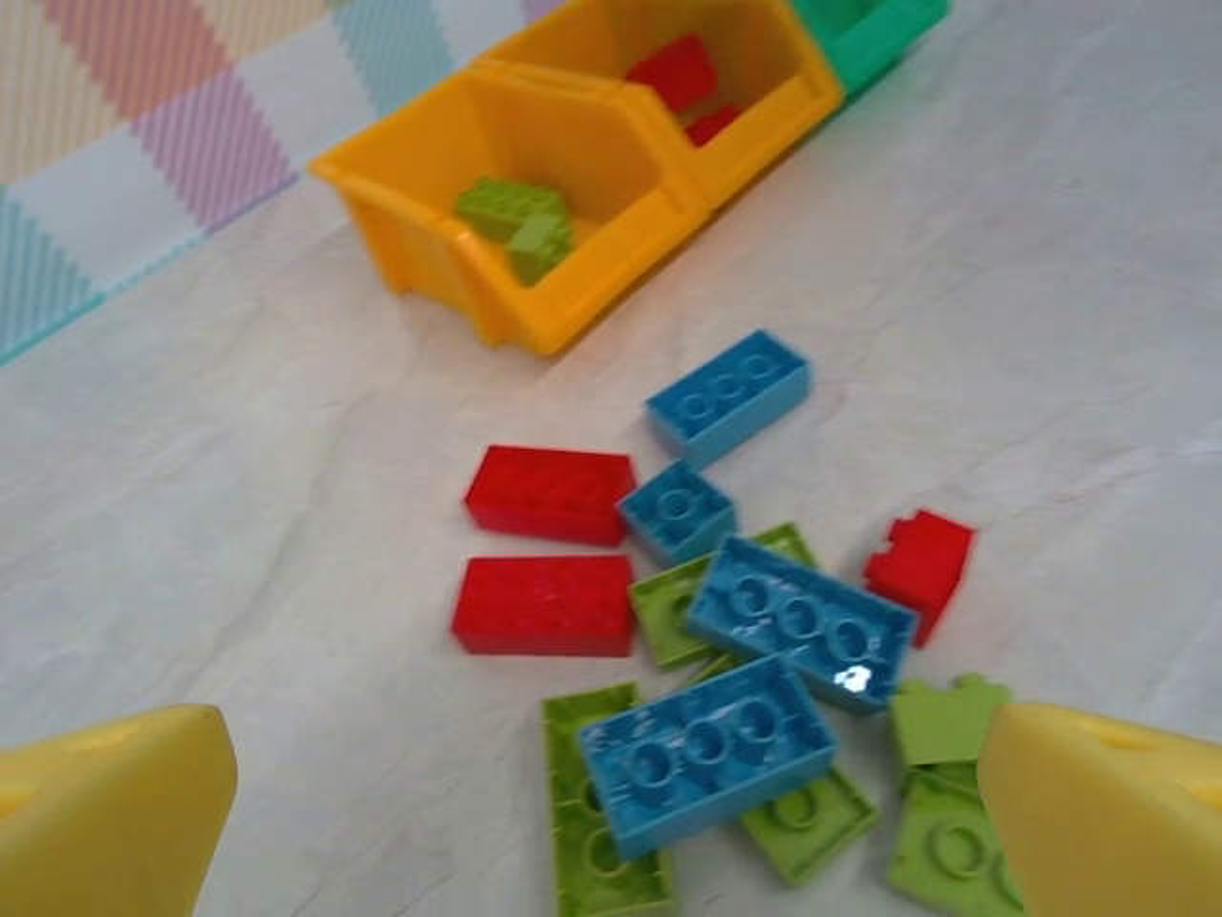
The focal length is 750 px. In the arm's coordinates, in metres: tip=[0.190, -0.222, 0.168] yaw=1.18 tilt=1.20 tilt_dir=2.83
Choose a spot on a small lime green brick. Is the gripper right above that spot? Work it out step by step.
Small lime green brick: at (812, 822)
Spot straight below the gripper: below the picture
Offset right in the picture ≈ 0.030 m
Offset up in the picture ≈ 0.029 m
Picture right, in the arm's axes = (cos(yaw), sin(yaw)) = (cos(1.18), sin(1.18)) = (0.381, 0.925)
Picture up, in the arm's axes = (-sin(yaw), cos(yaw)) = (-0.925, 0.381)
Move = offset right × picture right + offset up × picture up = 0.030 × (0.381, 0.925) + 0.029 × (-0.925, 0.381) = (-0.015, 0.039) m
New position = tip + move = (0.190, -0.222) + (-0.015, 0.039) = (0.175, -0.183) m
Length of the move = √((-0.015)² + 0.039²) = 0.042 m
Lined up (within 0.02 m)? 0.042 ≥ 0.02, so no
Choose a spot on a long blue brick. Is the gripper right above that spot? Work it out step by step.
Long blue brick: at (760, 602)
Spot straight below the gripper: below the picture
Offset right in the picture ≈ 0.027 m
Offset up in the picture ≈ 0.090 m
Picture right, in the arm's axes = (cos(yaw), sin(yaw)) = (cos(1.18), sin(1.18)) = (0.381, 0.925)
Picture up, in the arm's axes = (-sin(yaw), cos(yaw)) = (-0.925, 0.381)
Move = offset right × picture right + offset up × picture up = 0.027 × (0.381, 0.925) + 0.090 × (-0.925, 0.381) = (-0.073, 0.059) m
New position = tip + move = (0.190, -0.222) + (-0.073, 0.059) = (0.117, -0.163) m
Length of the move = √((-0.073)² + 0.059²) = 0.094 m
Lined up (within 0.02 m)? 0.094 ≥ 0.02, so no
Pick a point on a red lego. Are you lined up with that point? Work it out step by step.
Red lego: at (524, 606)
Spot straight below the gripper: below the picture
Offset right in the picture ≈ -0.055 m
Offset up in the picture ≈ 0.105 m
Picture right, in the arm's axes = (cos(yaw), sin(yaw)) = (cos(1.18), sin(1.18)) = (0.381, 0.925)
Picture up, in the arm's axes = (-sin(yaw), cos(yaw)) = (-0.925, 0.381)
Move = offset right × picture right + offset up × picture up = -0.055 × (0.381, 0.925) + 0.105 × (-0.925, 0.381) = (-0.118, -0.011) m
New position = tip + move = (0.190, -0.222) + (-0.118, -0.011) = (0.072, -0.233) m
Length of the move = √((-0.118)² + (-0.011)²) = 0.119 m
Lined up (within 0.02 m)? 0.119 ≥ 0.02, so no
